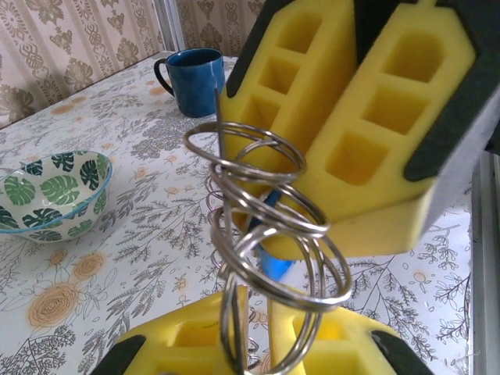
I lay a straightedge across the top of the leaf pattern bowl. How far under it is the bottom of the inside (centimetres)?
4.6 cm
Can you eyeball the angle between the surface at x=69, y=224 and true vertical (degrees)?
23°
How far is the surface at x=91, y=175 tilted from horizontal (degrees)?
66°
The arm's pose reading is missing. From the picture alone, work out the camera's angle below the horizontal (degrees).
41°
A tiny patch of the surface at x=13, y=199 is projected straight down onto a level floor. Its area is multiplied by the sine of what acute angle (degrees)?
21°
